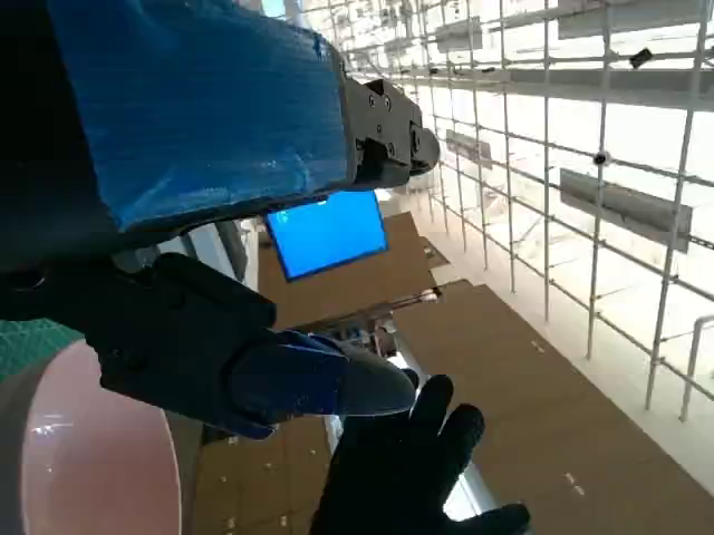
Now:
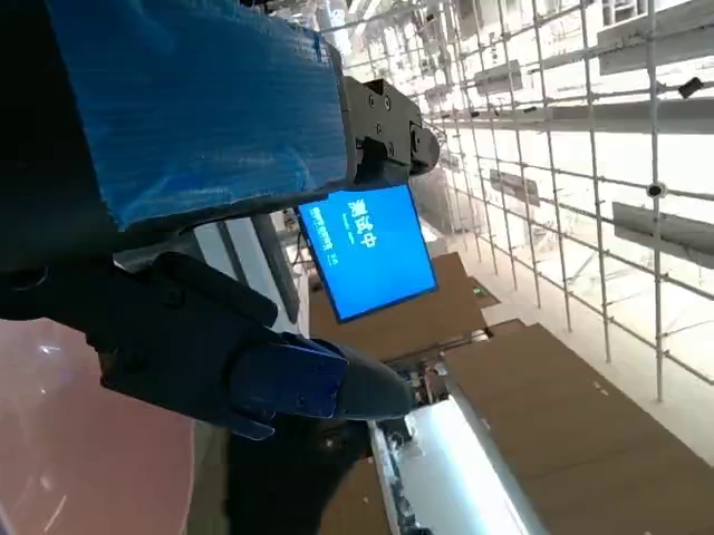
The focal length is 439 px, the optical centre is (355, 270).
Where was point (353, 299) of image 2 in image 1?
[303, 257]
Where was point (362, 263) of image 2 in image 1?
[313, 222]
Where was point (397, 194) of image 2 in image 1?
hidden
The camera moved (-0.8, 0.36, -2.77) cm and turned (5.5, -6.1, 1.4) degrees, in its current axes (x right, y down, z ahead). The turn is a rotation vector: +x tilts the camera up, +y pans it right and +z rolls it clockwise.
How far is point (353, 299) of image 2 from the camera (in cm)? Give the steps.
Same point in image 1: (303, 257)
Lens distortion: small
Corrected for the turn = (303, 257) rotated by (-5.5, 6.1, -1.4) degrees = (350, 300)
Parallax in x = 350 - 353 = -3 px, too small to triangulate
Depth ≈ 136.3 cm
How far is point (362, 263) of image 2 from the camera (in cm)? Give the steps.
Same point in image 1: (313, 222)
Lens distortion: small
Corrected for the turn = (313, 222) rotated by (-5.5, 6.1, -1.4) degrees = (359, 265)
Parallax in x = 359 - 362 = -3 px, too small to triangulate
Depth ≈ 134.9 cm
